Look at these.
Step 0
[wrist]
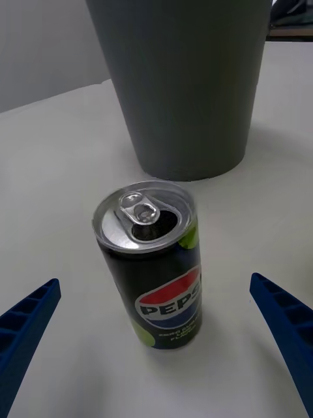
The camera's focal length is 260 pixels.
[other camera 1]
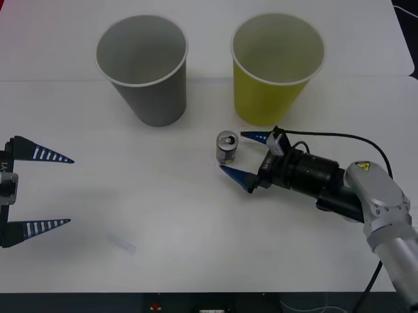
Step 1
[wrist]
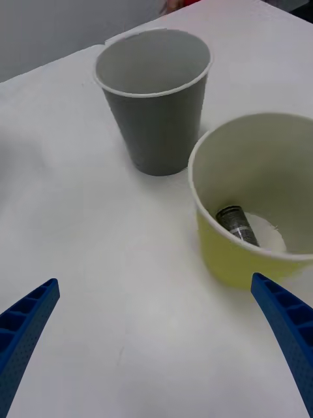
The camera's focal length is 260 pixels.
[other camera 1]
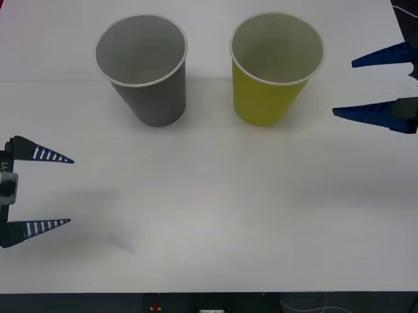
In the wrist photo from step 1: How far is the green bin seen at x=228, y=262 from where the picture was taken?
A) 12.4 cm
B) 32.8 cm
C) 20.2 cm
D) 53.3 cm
B
